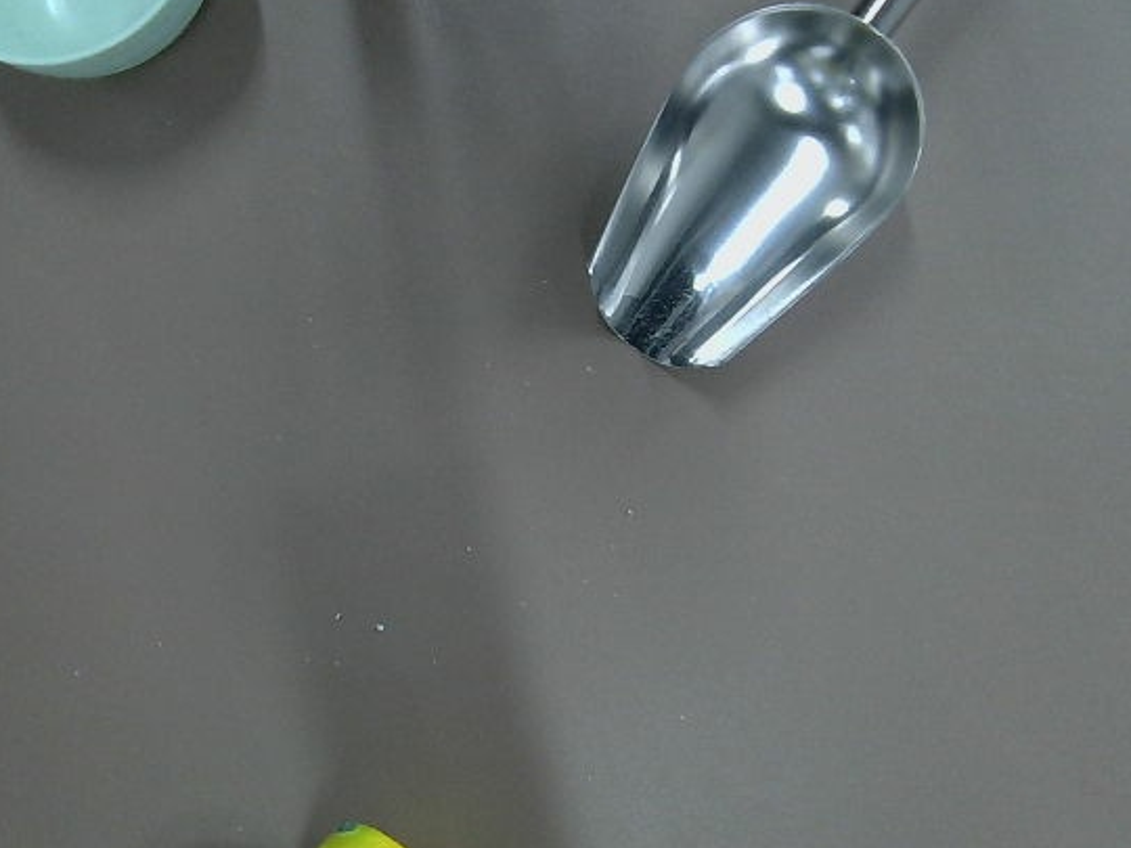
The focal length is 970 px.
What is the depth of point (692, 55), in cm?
42.0
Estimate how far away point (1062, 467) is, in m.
0.39
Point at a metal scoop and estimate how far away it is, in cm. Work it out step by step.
Pixel: (780, 151)
Edges: (698, 56), (902, 192)
Apparent span = sqrt((902 - 698)^2 + (192 - 56)^2) = 245 px
Real span ≈ 9.5 cm
Depth = focal length * real span / apparent span = 970 * 9.5 / 245 = 37.6 cm
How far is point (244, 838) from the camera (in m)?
0.42
